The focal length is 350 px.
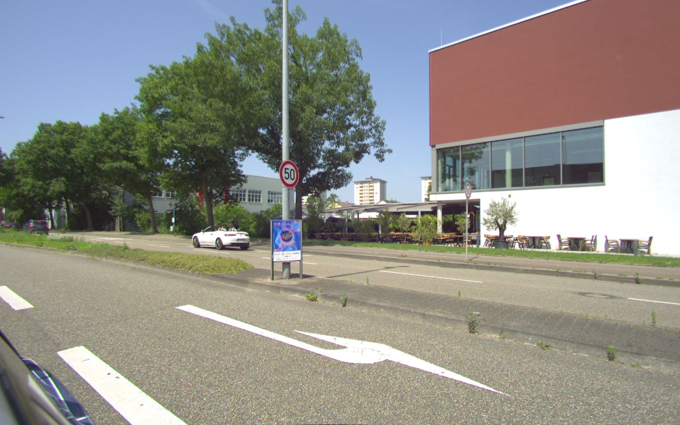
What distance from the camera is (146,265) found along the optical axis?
10.8m

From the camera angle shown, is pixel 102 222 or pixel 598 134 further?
pixel 102 222

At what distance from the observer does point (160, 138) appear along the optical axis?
26.7 metres

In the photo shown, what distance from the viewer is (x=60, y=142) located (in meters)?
50.6

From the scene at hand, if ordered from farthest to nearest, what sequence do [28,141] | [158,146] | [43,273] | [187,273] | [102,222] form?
[102,222]
[28,141]
[158,146]
[43,273]
[187,273]

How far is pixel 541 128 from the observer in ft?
71.3

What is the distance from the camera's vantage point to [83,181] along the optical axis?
52583 mm

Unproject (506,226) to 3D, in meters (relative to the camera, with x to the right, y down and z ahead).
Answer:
(9.36, 0.78, 19.26)

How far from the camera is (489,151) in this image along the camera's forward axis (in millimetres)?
23753

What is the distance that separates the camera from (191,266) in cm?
905

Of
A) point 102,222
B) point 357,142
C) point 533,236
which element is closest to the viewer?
point 357,142

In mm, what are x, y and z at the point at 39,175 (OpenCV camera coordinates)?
(-41010, -4891, 49006)

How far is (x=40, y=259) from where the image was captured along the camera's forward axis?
13.8 metres

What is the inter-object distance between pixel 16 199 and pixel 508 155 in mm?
93098

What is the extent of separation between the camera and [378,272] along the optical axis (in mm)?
10914

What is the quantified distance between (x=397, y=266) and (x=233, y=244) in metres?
9.10

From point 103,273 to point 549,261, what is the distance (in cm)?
1515

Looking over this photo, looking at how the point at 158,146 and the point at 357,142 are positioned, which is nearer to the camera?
the point at 357,142

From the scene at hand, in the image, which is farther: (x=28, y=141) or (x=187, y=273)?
(x=28, y=141)

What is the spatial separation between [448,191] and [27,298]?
23.9 meters

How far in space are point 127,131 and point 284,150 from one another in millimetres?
24551

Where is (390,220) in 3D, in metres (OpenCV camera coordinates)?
(3.89, 0.58, 24.56)

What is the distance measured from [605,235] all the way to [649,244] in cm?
188
